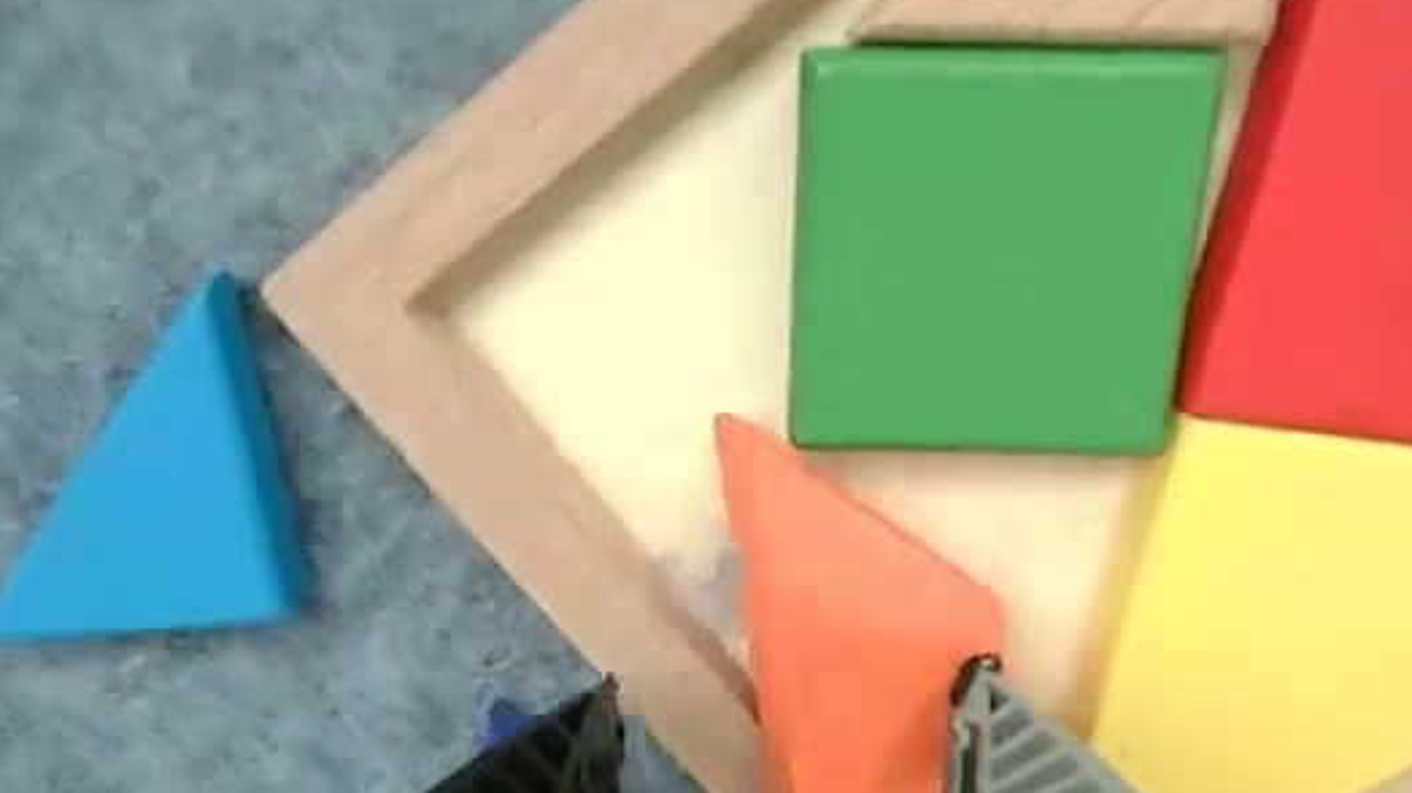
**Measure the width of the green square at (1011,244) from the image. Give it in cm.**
3.5 cm

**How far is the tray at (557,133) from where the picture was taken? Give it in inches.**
4.1 in

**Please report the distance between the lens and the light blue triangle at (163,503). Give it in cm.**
11.9 cm

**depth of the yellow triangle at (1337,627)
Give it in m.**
0.122 m

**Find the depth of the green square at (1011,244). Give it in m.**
0.106 m

